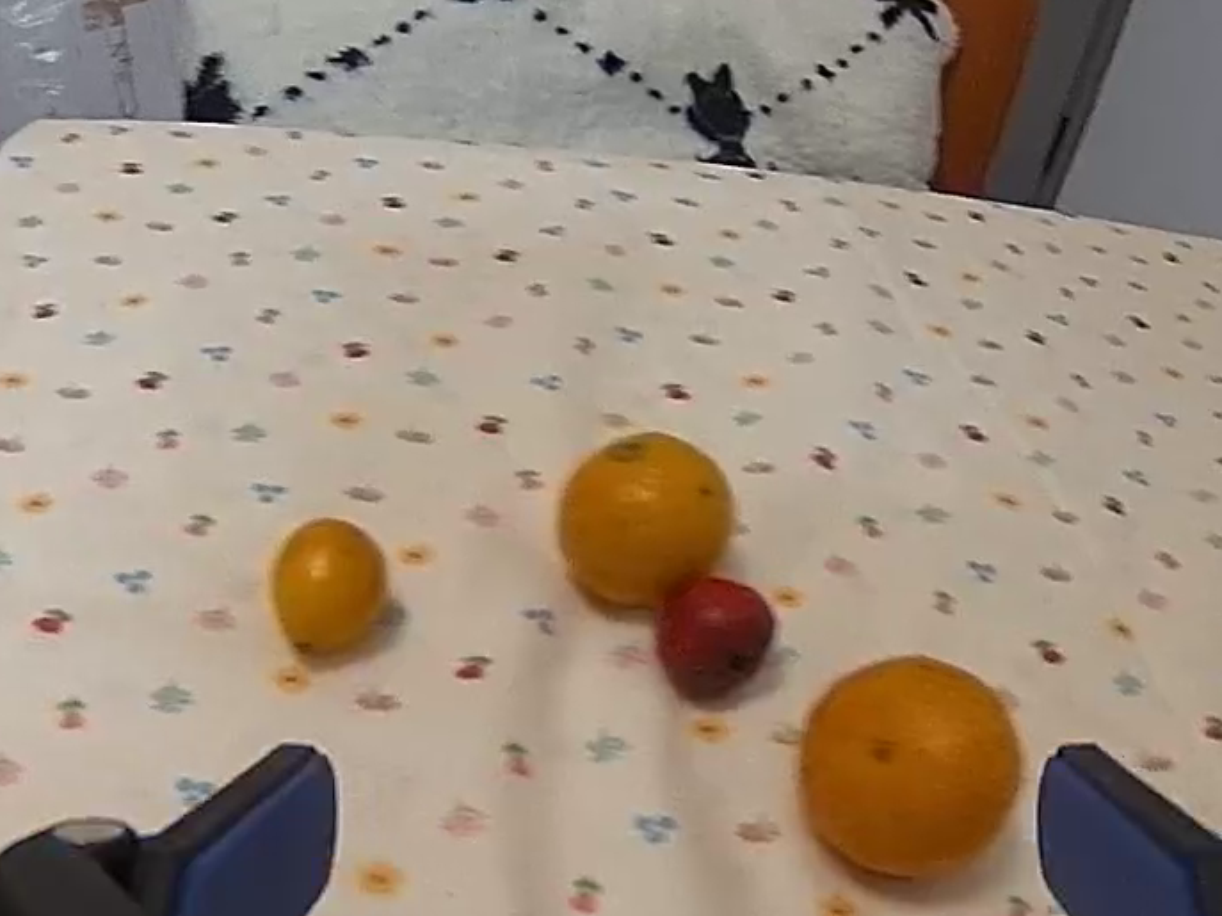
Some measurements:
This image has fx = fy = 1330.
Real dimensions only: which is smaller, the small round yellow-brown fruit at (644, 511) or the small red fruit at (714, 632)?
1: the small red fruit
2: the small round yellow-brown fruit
1
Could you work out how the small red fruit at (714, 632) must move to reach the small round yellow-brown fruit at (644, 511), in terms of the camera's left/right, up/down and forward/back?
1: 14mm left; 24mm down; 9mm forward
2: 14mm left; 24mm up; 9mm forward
2
